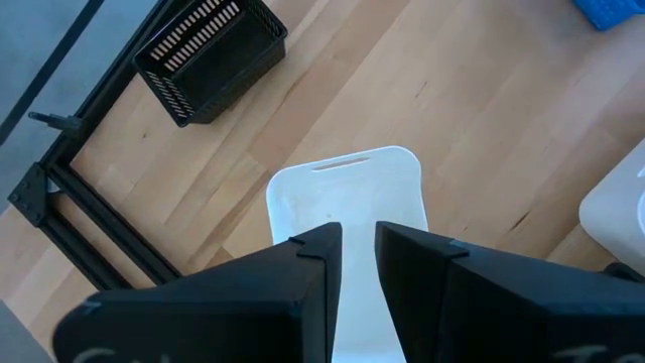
the point at (610, 59) camera distance = 343 mm.
the point at (615, 241) camera distance = 249 mm.
the point at (164, 137) range from camera = 412 mm.
viewer distance to the point at (274, 289) = 44 mm.
the point at (259, 119) z distance from camera = 395 mm.
direct distance the point at (259, 119)–the point at (274, 289) = 370 mm.
the point at (558, 203) range from camera = 337 mm.
